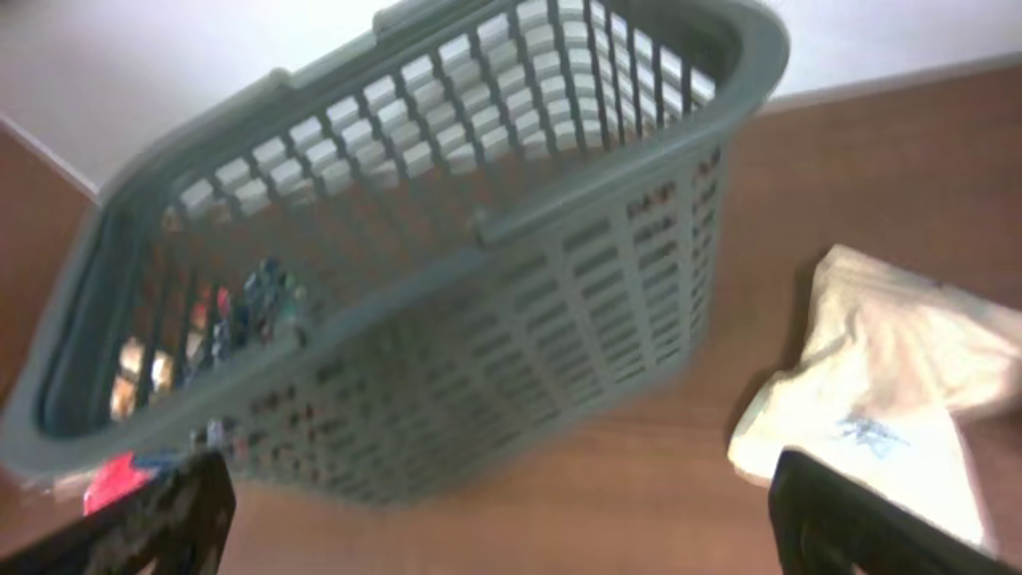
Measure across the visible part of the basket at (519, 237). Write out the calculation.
Physical size ≈ 44.0 cm
Edges: (74, 252), (714, 252)
Apparent size = 714 - 74 = 640 px
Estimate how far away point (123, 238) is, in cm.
40.2
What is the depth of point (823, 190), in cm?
51.0
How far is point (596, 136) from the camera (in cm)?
49.4
